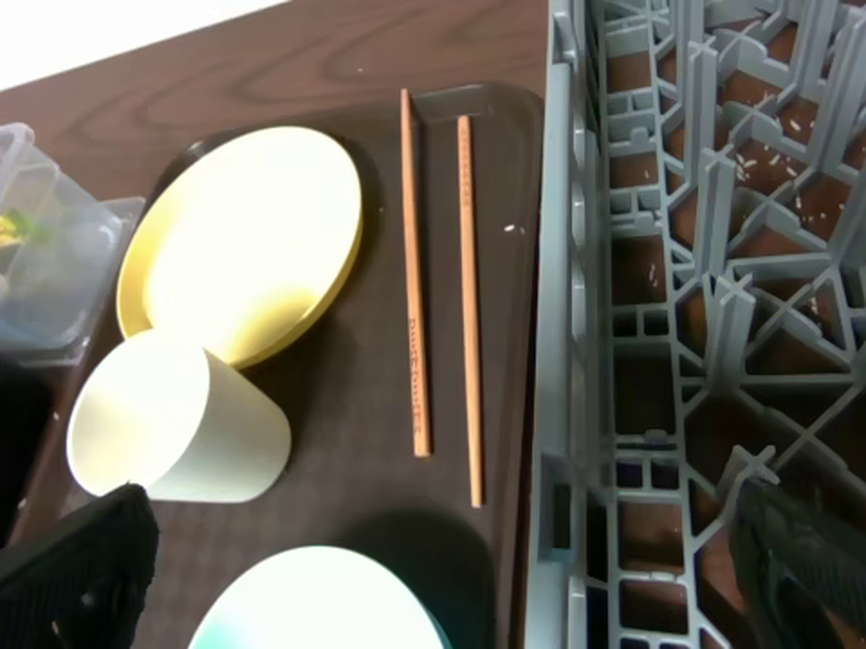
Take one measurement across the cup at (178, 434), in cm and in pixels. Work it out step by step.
Physical span ≈ 6.9 cm
Edge pixels: (174, 500), (185, 342)
Apparent span = √((185 − 174)² + (500 − 342)²) = 158 px
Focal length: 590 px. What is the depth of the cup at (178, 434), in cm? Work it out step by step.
Depth = focal length × physical span / apparent span = 590 × 6.9 / 158 = 25.8 cm
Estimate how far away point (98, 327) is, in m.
0.408
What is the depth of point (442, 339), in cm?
31.0
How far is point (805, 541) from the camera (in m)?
0.077
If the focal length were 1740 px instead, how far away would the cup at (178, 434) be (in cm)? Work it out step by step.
Depth = focal length × physical span / apparent span = 1740 × 6.9 / 158 = 76.0 cm
